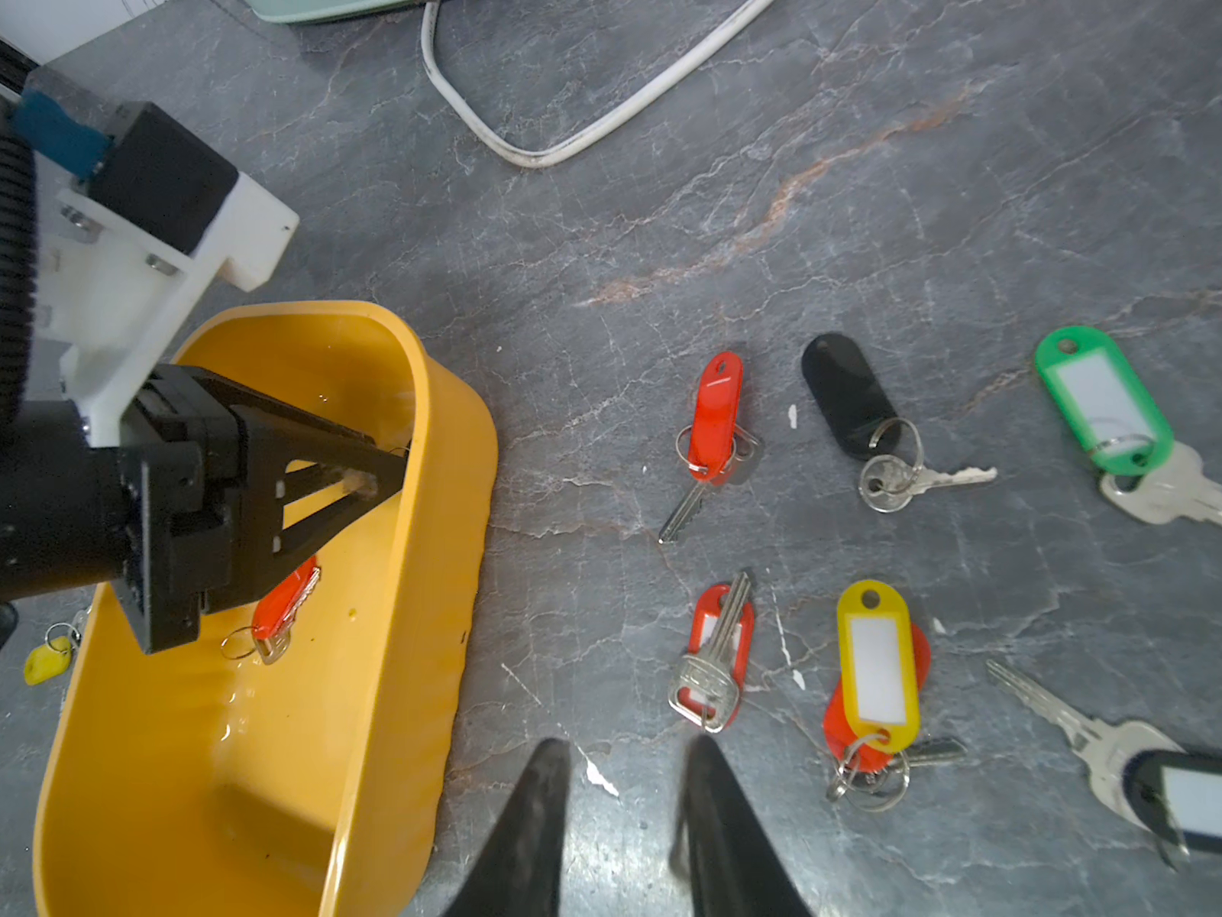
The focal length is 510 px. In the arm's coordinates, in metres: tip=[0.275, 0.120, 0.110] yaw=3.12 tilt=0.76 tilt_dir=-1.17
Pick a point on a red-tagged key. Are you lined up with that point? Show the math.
Red-tagged key: pixel (842, 737)
Where the gripper would land if lowered vertically: (729, 666)
Gap right in the picture: about 0.036 m
Gap up in the picture: about -0.018 m
Picture right, in the arm's axes = (cos(yaw), sin(yaw)) = (cos(3.12), sin(3.12)) = (-1.000, 0.022)
Picture up, in the arm's axes = (-sin(yaw), cos(yaw)) = (-0.022, -1.000)
Move = gap right * picture right + gap up * picture up = 0.036 * (-1.000, 0.022) + (-0.018) * (-0.022, -1.000) = (-0.036, 0.019) m
Target = tip + move = (0.275, 0.120) + (-0.036, 0.019) = (0.239, 0.139) m
Length of the move = sqrt((-0.036)^2 + 0.019^2) = 0.041 m
Lined up (within 0.02 m)? 0.041 >= 0.02, so no
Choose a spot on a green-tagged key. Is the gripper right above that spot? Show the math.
Green-tagged key: pixel (1116, 422)
Where the gripper would land if lowered vertically: (729, 666)
Gap right in the picture: about 0.122 m
Gap up in the picture: about 0.075 m
Picture right, in the arm's axes = (cos(yaw), sin(yaw)) = (cos(3.12), sin(3.12)) = (-1.000, 0.022)
Picture up, in the arm's axes = (-sin(yaw), cos(yaw)) = (-0.022, -1.000)
Move = gap right * picture right + gap up * picture up = 0.122 * (-1.000, 0.022) + 0.075 * (-0.022, -1.000) = (-0.124, -0.072) m
Target = tip + move = (0.275, 0.120) + (-0.124, -0.072) = (0.151, 0.048) m
Length of the move = sqrt((-0.124)^2 + (-0.072)^2) = 0.143 m
Lined up (within 0.02 m)? 0.143 >= 0.02, so no
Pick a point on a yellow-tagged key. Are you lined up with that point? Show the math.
Yellow-tagged key: pixel (877, 651)
Where the gripper would land if lowered vertically: (729, 666)
Gap right in the picture: about 0.050 m
Gap up in the picture: about 0.008 m
Picture right, in the arm's axes = (cos(yaw), sin(yaw)) = (cos(3.12), sin(3.12)) = (-1.000, 0.022)
Picture up, in the arm's axes = (-sin(yaw), cos(yaw)) = (-0.022, -1.000)
Move = gap right * picture right + gap up * picture up = 0.050 * (-1.000, 0.022) + 0.008 * (-0.022, -1.000) = (-0.050, -0.007) m
Target = tip + move = (0.275, 0.120) + (-0.050, -0.007) = (0.225, 0.113) m
Length of the move = sqrt((-0.050)^2 + (-0.007)^2) = 0.050 m
Lined up (within 0.02 m)? 0.050 >= 0.02, so no
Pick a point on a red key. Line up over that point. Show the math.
Red key: pixel (714, 422)
Where the gripper would land if lowered vertically: (729, 666)
Gap right in the picture: about -0.002 m
Gap up in the picture: about 0.084 m
Picture right, in the arm's axes = (cos(yaw), sin(yaw)) = (cos(3.12), sin(3.12)) = (-1.000, 0.022)
Picture up, in the arm's axes = (-sin(yaw), cos(yaw)) = (-0.022, -1.000)
Move = gap right * picture right + gap up * picture up = -0.002 * (-1.000, 0.022) + 0.084 * (-0.022, -1.000) = (0.000, -0.084) m
Target = tip + move = (0.275, 0.120) + (0.000, -0.084) = (0.275, 0.036) m
Length of the move = sqrt(0.000^2 + (-0.084)^2) = 0.084 m
Already lined up (within 0.02 m)? 0.084 >= 0.02, so no
